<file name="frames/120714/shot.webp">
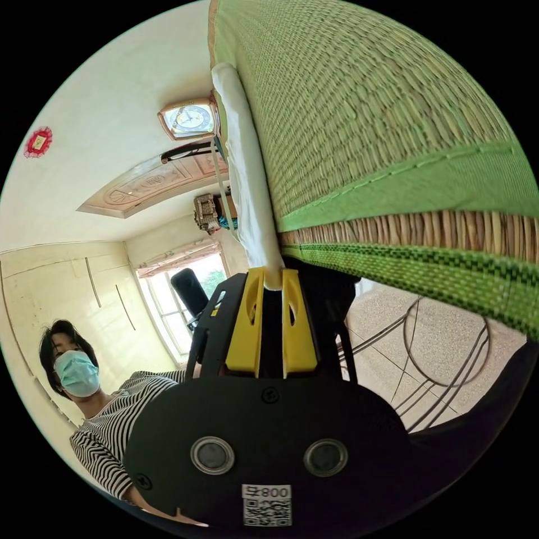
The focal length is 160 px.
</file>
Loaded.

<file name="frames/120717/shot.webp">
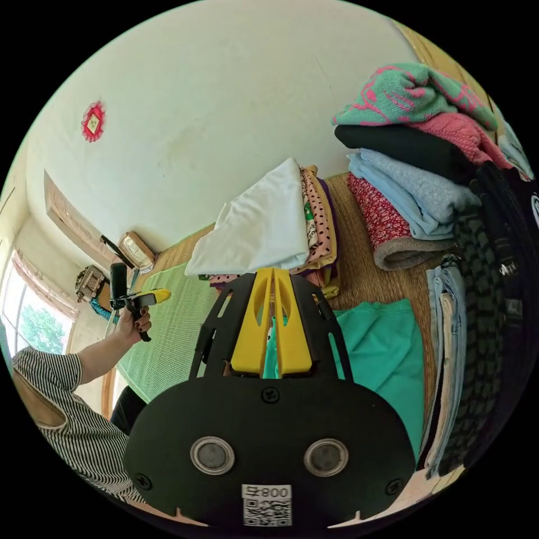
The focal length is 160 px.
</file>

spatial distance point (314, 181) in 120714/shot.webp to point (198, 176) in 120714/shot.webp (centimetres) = 277
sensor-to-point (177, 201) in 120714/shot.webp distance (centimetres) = 250
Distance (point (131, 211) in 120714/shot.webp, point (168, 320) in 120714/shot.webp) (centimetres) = 306
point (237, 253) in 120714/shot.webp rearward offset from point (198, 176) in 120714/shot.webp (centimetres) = 161
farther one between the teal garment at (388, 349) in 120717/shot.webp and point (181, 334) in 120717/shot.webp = point (181, 334) in 120717/shot.webp
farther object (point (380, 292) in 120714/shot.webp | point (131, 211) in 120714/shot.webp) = point (131, 211) in 120714/shot.webp
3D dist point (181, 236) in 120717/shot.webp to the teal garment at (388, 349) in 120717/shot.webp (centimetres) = 130
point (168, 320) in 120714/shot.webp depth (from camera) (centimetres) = 390
